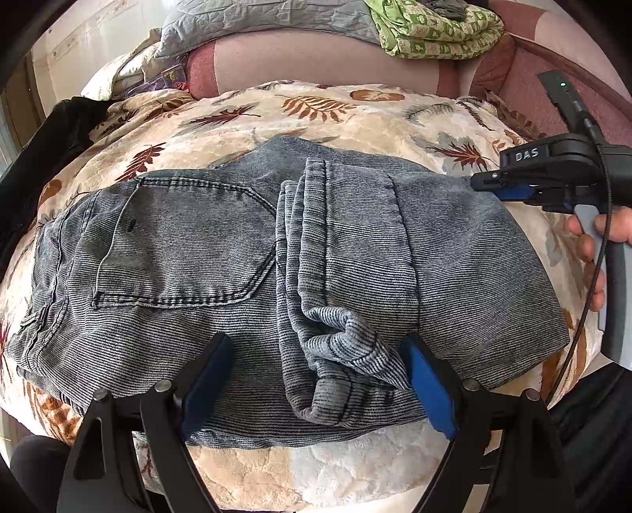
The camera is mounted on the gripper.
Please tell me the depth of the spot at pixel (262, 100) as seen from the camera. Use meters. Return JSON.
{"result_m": 0.369}

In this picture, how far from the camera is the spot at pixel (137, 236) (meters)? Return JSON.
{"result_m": 0.127}

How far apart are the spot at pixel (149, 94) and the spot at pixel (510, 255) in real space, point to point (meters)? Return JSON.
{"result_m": 0.803}

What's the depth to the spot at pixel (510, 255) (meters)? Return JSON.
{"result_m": 0.137}

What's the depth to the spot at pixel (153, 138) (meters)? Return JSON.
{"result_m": 0.307}

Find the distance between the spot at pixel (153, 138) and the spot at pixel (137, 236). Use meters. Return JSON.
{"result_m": 0.325}

